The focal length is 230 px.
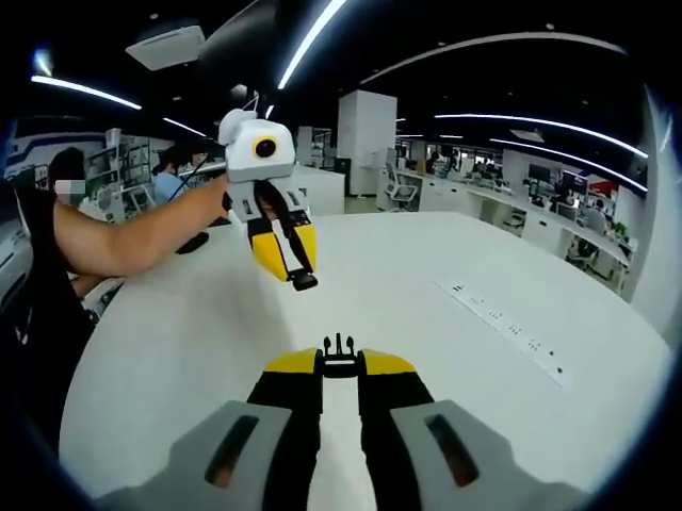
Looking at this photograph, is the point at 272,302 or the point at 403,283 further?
the point at 403,283

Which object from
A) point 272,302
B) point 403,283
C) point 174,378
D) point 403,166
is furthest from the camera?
point 403,166

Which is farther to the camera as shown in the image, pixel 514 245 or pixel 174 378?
pixel 514 245

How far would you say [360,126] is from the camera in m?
4.18

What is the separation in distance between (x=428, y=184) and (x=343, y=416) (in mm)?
3019

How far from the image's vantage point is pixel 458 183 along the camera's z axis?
2665 mm

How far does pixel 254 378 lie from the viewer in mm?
188

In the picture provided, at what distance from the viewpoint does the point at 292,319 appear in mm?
275

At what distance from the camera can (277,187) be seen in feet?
0.80

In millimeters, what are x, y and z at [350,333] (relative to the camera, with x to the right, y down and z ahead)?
(12, 94, 257)

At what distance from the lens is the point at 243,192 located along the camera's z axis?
8.95 inches

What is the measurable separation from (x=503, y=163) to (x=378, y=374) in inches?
230.08

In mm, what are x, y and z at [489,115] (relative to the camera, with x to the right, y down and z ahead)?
(3163, -2954, 3295)

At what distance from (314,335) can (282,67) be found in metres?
4.51

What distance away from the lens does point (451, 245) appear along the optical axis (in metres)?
0.53

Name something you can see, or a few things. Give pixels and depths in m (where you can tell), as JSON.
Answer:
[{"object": "buckle", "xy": [339, 351]}, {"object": "power strip", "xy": [507, 332], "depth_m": 0.239}]

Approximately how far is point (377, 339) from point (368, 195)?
4.70m

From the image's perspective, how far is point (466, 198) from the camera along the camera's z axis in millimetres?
2242
